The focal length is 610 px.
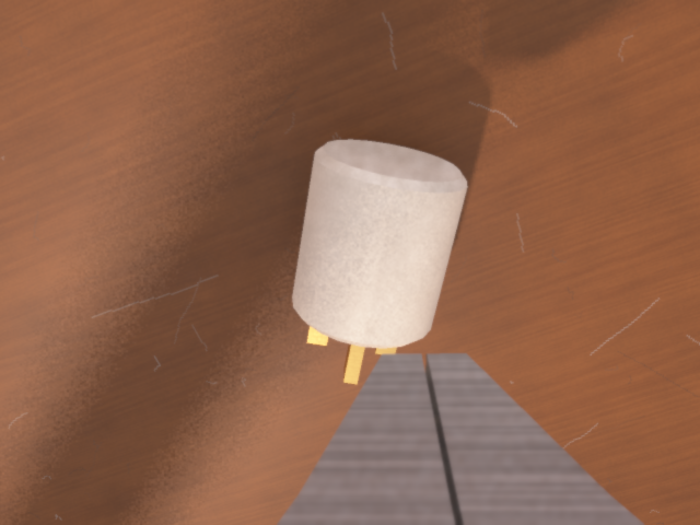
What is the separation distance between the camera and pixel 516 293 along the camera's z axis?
0.665ft

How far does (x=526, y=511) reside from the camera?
71mm

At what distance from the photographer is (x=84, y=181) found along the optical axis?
190 millimetres

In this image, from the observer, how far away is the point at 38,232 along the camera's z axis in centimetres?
19.7

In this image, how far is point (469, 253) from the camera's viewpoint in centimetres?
19.7

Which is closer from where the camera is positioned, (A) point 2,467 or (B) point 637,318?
(B) point 637,318

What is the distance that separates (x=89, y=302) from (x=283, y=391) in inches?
2.87

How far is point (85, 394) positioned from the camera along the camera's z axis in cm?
22.0

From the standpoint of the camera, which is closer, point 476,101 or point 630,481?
point 476,101

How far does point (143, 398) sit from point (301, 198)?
0.10 meters

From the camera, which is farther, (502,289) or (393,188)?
(502,289)

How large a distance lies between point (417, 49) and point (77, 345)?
0.490ft

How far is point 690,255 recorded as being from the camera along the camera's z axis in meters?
0.20

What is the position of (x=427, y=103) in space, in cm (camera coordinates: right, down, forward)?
(2.3, -4.7, 18.0)

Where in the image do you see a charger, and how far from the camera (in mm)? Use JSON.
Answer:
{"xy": [375, 245], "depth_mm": 150}

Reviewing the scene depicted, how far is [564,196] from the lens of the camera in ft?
0.62

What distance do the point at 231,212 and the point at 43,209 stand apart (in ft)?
0.20

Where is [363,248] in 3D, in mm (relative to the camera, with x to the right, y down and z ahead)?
(3, -3, 151)
